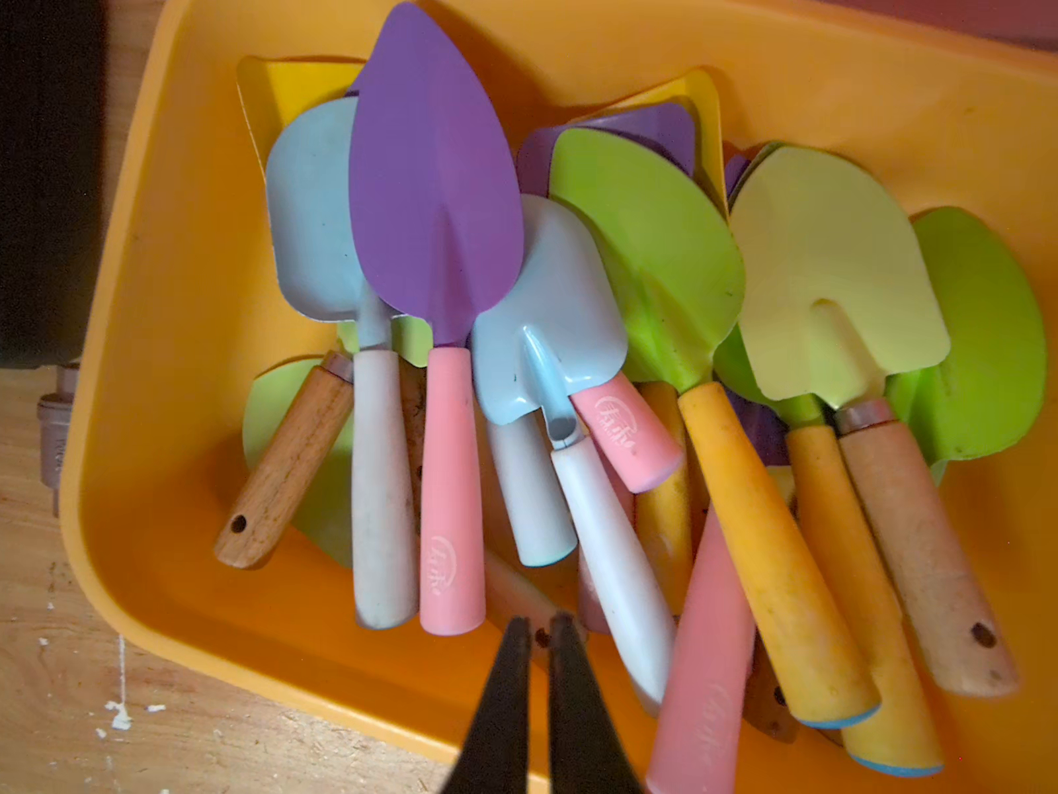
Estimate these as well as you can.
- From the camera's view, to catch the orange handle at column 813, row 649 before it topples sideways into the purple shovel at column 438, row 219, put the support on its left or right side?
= left
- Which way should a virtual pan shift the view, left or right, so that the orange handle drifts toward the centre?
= right
